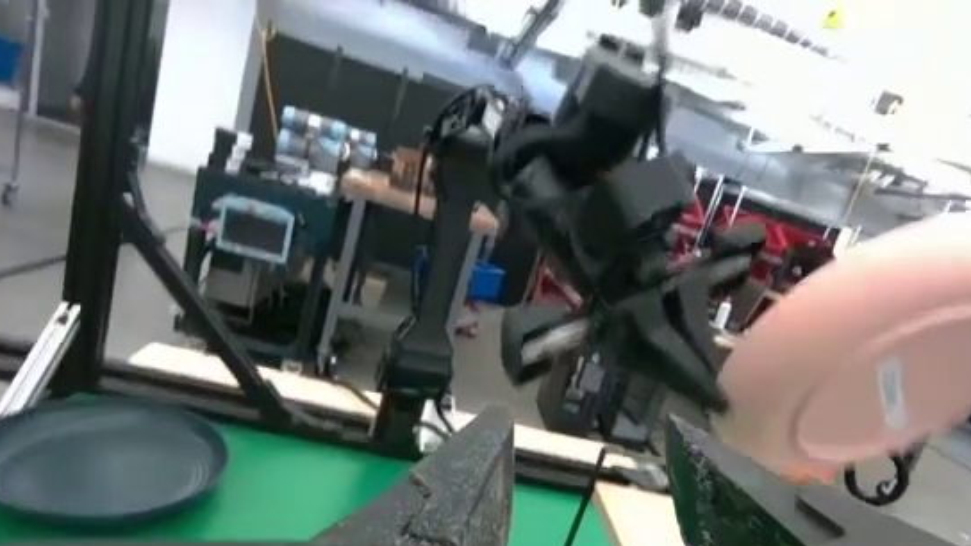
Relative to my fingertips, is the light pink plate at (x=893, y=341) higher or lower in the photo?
higher

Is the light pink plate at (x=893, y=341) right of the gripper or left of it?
right

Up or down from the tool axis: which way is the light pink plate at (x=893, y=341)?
down

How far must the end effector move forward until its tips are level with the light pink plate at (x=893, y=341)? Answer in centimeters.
17.0 cm

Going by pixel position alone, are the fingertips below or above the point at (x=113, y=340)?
below

